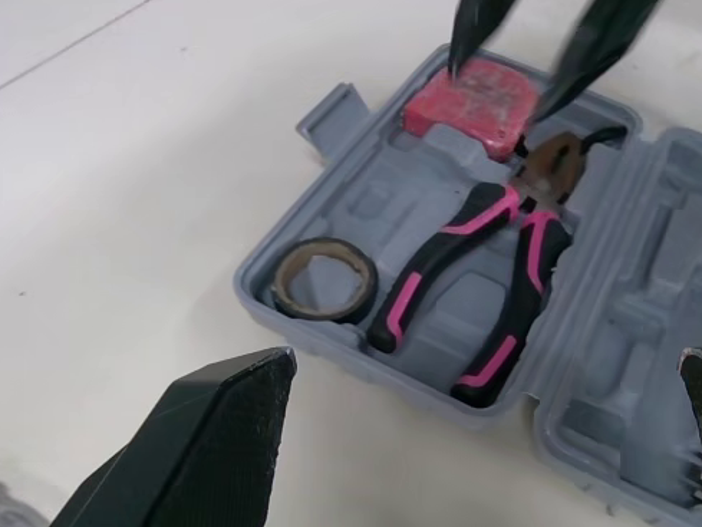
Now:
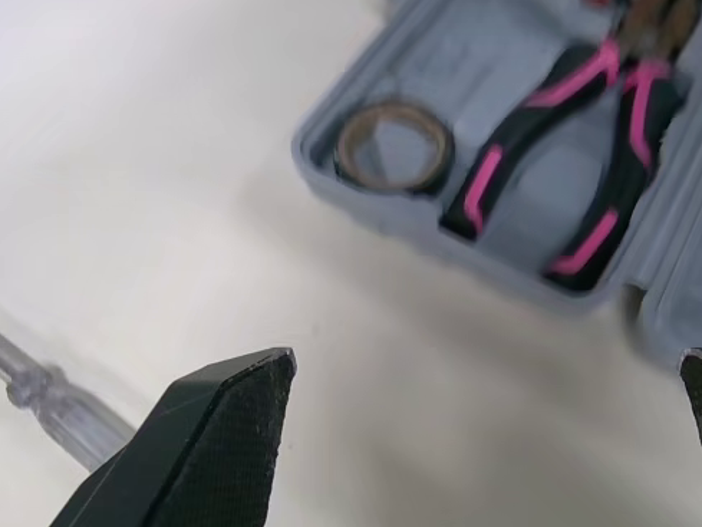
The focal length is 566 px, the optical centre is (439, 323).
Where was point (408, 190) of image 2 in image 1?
[336, 316]
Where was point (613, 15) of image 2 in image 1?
[514, 163]
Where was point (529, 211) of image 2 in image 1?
[441, 332]
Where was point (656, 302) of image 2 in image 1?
[545, 414]
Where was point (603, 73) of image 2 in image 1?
[507, 210]
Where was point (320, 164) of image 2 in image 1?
[259, 294]
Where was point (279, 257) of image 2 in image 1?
hidden
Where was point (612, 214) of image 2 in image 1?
[512, 335]
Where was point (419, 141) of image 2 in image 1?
[347, 272]
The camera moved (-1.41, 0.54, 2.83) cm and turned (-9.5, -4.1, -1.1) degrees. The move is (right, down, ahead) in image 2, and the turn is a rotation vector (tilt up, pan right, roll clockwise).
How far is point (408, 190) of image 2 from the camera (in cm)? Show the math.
Match in image 1: (336, 316)
Lens distortion: small
Without the rotation = (336, 316) rotated by (9.5, 4.1, 1.1) degrees = (377, 220)
Disparity in x = 377 - 408 = -31 px
Pixels from centre = 377 - 439 = -62 px
Depth = (focal length * move right - pixels from centre * move ahead) / disparity = (566 * (-1.41) - (-62) * 2.83) / (-31) = (-798.06 - (-175.46)) / (-31) = -622.6 / (-31) = 20.1 cm
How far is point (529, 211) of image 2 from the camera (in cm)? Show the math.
Match in image 1: (441, 332)
Lens distortion: small
Without the rotation = (441, 332) rotated by (9.5, 4.1, 1.1) degrees = (483, 238)
Disparity in x = 483 - 529 = -46 px
Pixels from centre = 483 - 439 = 44 px
Depth = (focal length * move right - pixels from centre * move ahead) / disparity = (566 * (-1.41) - 44 * 2.83) / (-46) = (-798.06 - 124.52) / (-46) = -922.58 / (-46) = 20.1 cm
